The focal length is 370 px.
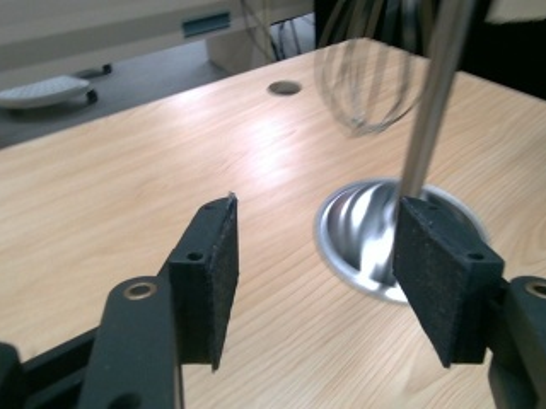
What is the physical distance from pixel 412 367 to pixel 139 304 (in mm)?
227

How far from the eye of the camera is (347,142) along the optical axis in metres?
0.436

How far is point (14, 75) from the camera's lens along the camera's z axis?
1.207 m

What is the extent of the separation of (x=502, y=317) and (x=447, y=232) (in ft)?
0.070

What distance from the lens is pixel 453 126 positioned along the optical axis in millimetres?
454

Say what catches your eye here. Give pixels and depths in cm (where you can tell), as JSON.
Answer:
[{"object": "whisk", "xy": [360, 77]}, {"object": "pole", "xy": [432, 103], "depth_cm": 23.5}]

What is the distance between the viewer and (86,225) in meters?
0.346

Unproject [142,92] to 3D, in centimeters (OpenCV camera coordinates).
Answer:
(-64.9, -55.6, 184.8)

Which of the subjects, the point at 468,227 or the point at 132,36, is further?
the point at 132,36

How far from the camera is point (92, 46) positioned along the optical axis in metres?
1.290

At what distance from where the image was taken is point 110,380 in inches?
1.88

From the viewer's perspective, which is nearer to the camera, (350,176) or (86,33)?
(350,176)

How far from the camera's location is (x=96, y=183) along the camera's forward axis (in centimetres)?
39.3

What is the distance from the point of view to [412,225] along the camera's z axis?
93mm

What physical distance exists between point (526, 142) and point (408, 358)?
0.325 m

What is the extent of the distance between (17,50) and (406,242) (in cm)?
145.7

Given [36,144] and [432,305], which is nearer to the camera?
[432,305]

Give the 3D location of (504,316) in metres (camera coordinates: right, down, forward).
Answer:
(0.041, 0.020, 0.065)
